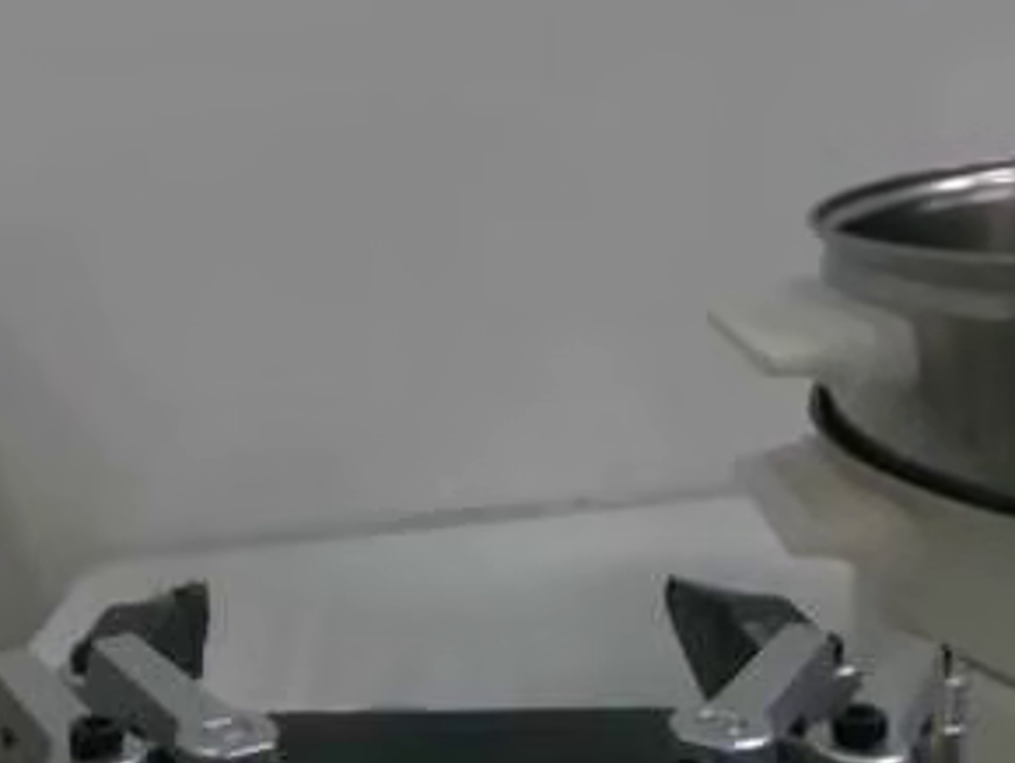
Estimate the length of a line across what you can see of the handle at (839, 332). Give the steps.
True size ≈ 6.2 cm
Edge pixels: (715, 332), (911, 332)
Size in the image = 911 - 715 = 196 px
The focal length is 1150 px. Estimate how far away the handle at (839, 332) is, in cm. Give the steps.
Distance from the camera = focal length × true size / size in the image = 1150 × 6.2 / 196 = 36.4 cm
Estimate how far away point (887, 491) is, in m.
0.350
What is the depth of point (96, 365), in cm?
75.8
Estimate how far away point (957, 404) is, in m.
0.323
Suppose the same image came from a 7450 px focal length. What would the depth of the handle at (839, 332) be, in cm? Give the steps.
Distance from the camera = focal length × true size / size in the image = 7450 × 6.2 / 196 = 235.7 cm
